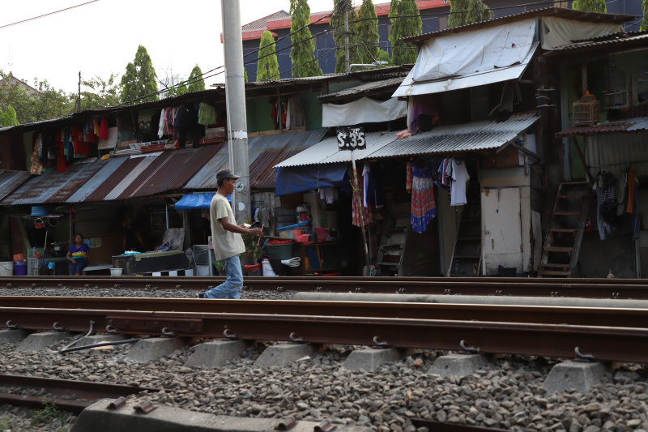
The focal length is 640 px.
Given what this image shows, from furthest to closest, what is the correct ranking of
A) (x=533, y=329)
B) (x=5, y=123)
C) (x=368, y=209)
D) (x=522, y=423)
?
1. (x=5, y=123)
2. (x=368, y=209)
3. (x=533, y=329)
4. (x=522, y=423)

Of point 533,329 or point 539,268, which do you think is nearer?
point 533,329

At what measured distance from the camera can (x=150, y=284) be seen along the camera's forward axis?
12352 millimetres

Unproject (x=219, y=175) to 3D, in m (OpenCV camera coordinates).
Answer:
(-1.32, -0.51, 8.13)

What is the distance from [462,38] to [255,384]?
507 inches

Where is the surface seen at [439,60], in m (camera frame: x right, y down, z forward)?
(2.88, -3.88, 15.97)

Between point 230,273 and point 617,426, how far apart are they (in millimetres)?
5342

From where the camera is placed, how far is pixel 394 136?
16.9 m

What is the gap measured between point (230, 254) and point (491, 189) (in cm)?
834

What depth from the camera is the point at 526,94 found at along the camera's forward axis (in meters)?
15.1

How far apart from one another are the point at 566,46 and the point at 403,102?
457 cm

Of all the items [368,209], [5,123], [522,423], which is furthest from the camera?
[5,123]

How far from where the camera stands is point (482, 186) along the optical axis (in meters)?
14.8

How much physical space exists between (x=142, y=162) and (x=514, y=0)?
90.5ft

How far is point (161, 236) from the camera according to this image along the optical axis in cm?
2389

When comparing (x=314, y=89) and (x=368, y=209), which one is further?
(x=314, y=89)

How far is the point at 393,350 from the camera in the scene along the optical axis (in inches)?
209

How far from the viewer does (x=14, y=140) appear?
89.4 feet

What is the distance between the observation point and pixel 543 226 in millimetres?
14641

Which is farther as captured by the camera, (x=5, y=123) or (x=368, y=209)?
(x=5, y=123)

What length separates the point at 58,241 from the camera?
25.4 metres

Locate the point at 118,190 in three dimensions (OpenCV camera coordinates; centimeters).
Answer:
(-678, -83, 2112)

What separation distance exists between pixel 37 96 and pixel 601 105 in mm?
41760
